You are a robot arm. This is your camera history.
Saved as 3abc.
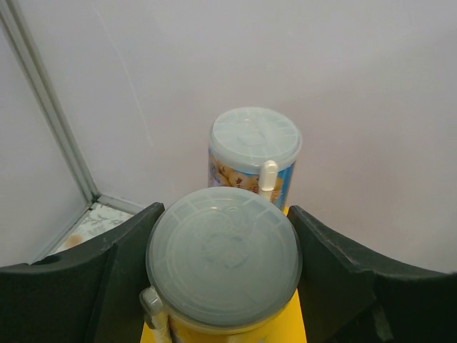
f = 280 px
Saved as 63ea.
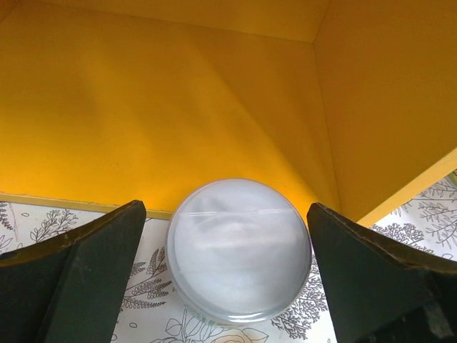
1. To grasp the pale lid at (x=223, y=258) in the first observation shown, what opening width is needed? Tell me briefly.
I'd estimate 0.062 m.
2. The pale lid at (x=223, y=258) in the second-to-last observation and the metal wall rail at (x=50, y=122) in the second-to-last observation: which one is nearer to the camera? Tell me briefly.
Looks like the pale lid.
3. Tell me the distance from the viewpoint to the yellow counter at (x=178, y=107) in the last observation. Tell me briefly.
The camera is 0.244 m from the yellow counter at (x=178, y=107) in the last observation.
